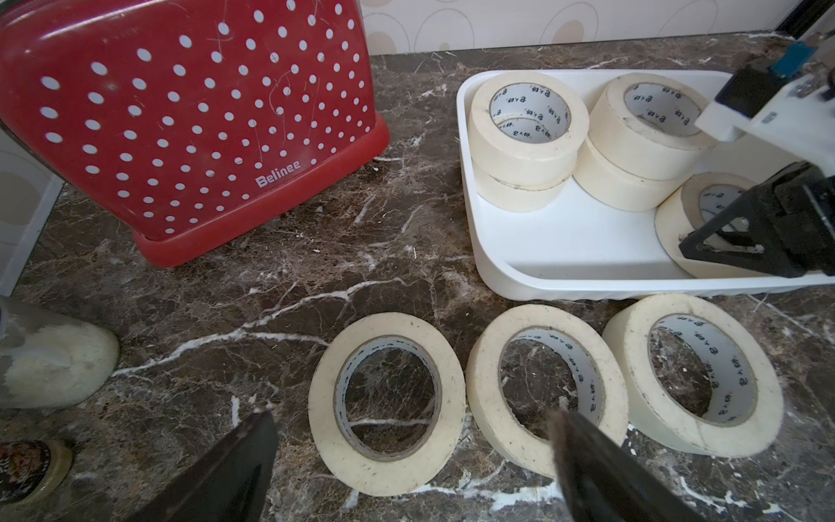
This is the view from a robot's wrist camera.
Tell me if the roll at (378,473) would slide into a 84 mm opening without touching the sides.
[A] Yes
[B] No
B
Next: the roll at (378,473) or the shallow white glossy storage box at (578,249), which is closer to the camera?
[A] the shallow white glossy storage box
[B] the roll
B
